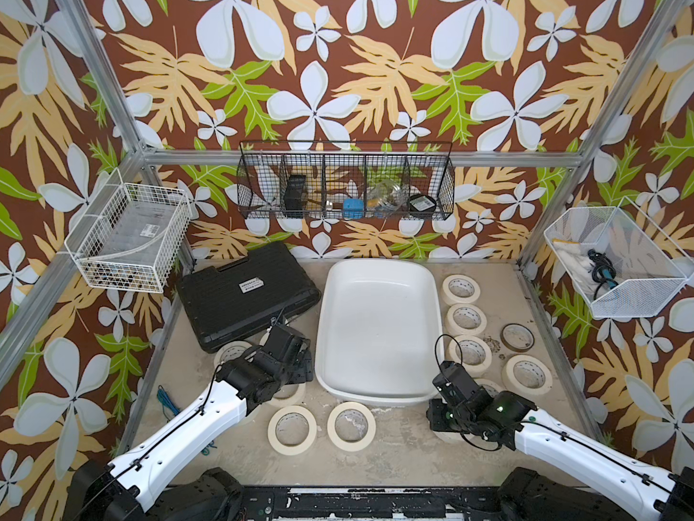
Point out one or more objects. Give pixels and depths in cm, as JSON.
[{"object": "black wire basket", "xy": [288, 180], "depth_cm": 99.5}, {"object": "black plastic tool case", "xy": [268, 286], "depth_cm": 106.8}, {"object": "black base rail", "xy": [268, 506], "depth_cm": 75.5}, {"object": "white wire basket", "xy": [132, 237], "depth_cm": 80.2}, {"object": "aluminium frame", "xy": [161, 299], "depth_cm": 110.2}]
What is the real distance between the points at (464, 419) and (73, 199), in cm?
90.2
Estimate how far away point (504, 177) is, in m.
1.02
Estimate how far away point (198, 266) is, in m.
1.23
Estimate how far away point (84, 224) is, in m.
0.73
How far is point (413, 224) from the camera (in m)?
1.16
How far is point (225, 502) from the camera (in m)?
0.64
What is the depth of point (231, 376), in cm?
55.7
